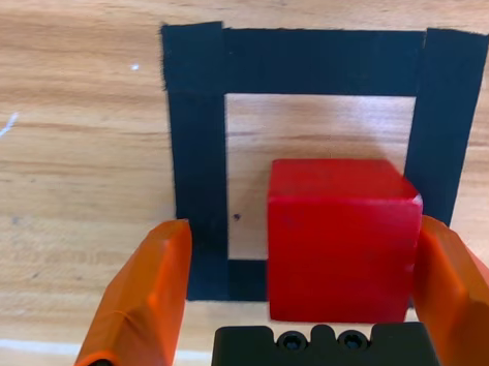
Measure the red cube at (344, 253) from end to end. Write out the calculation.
Physical size: about 5.2 cm
Edges: (344, 159), (344, 322)
Apparent size = 322 - 159 = 163 px
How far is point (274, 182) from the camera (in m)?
0.12
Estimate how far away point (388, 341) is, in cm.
7.6
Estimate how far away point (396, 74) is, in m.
0.13
